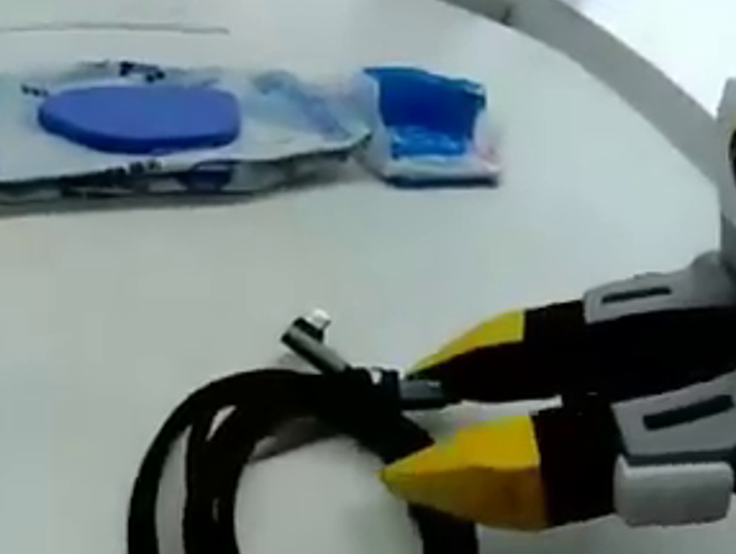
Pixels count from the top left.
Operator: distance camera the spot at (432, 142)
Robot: 36.6 centimetres
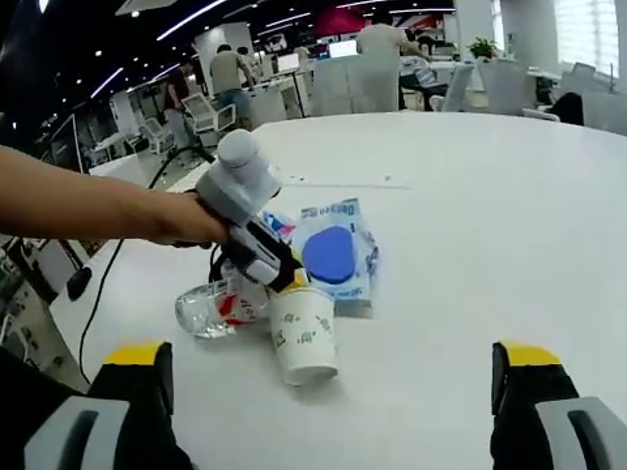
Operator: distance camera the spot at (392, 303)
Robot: 33.2 centimetres
